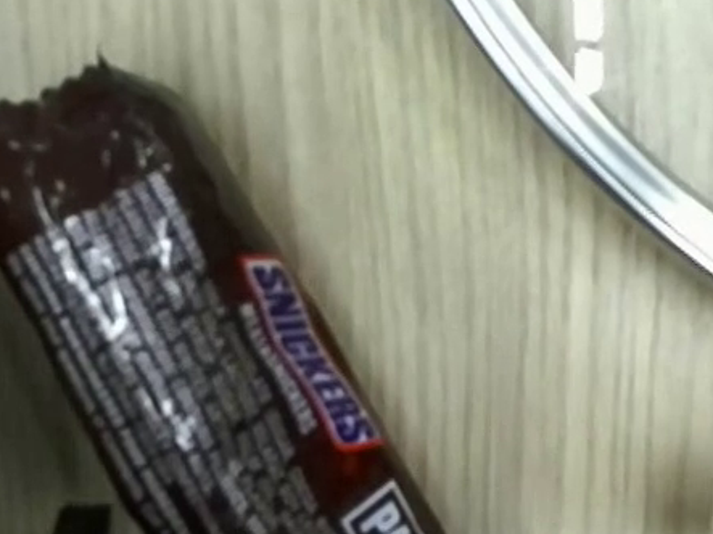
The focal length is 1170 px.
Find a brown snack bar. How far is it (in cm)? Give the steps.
Position in the image: (261, 480)
Edge pixels: (137, 517), (357, 393)
Apparent size = √((357 - 137)² + (517 - 393)²) = 253 px
Actual size ≈ 3.5 cm
Depth = focal length × actual size / apparent size = 1170 × 3.5 / 253 = 16.2 cm
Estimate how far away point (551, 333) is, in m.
0.17
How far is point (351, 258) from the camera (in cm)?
17.3
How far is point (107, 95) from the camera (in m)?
0.15
